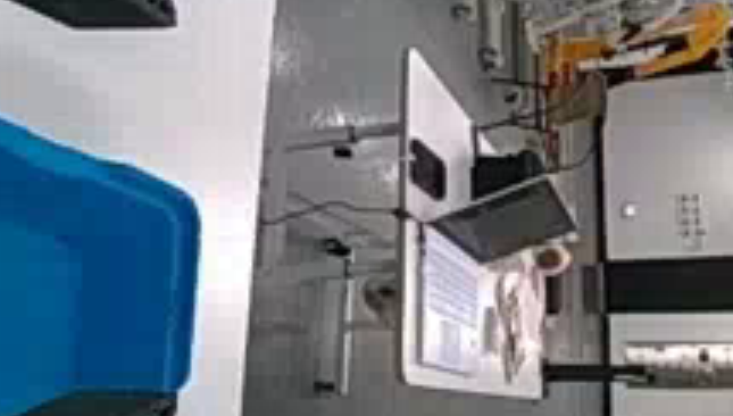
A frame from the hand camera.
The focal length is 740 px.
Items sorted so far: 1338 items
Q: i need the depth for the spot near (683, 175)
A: about 7.69 metres
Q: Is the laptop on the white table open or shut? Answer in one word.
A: Open
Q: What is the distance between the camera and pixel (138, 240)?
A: about 0.48 metres
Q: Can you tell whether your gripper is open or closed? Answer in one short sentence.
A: No, the gripper's jaws can't be made out clearly enough to tell.
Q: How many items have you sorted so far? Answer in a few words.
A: 1338 items
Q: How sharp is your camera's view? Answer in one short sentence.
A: The image is blurry and low in detail.
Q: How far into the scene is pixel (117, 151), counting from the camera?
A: about 0.54 metres
